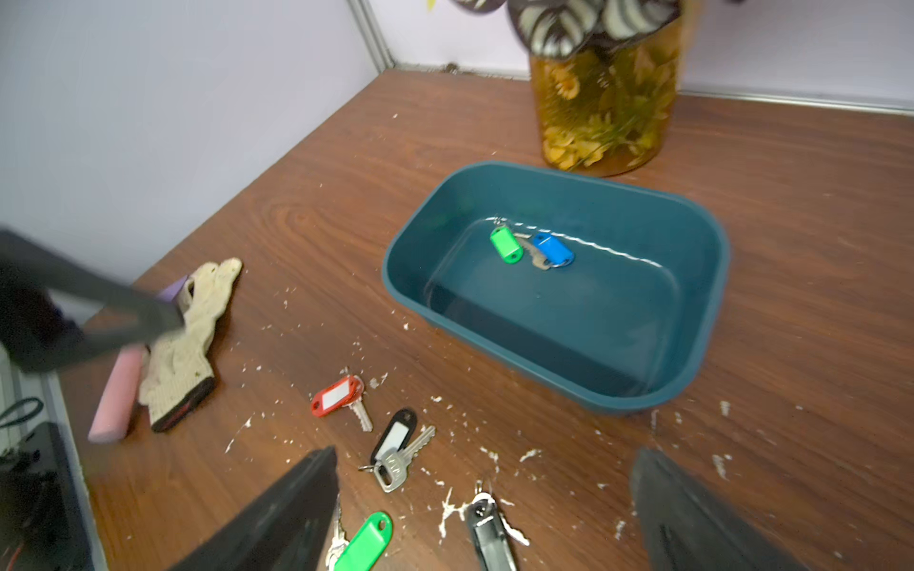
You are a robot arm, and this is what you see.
(1) How far does the hand have to reach forward to get level with the plant pot seen at 604,96 (inches)?
Solution: Approx. 11.2 inches.
(2) To get my fingers lined up with the red-tagged key seen at 344,391, which way and how far do I move sideways (inches)?
Solution: Left: 4.6 inches.
(3) Please state the horizontal and vertical adjustment that aligns the gripper's axis with the plant pot seen at 604,96. [inches]
Solution: Right: 5.0 inches; up: 4.0 inches.
(4) What forward distance along the tool axis separates the fingertips from the red-tagged key seen at 344,391 (inches)?
Solution: Approx. 6.4 inches.
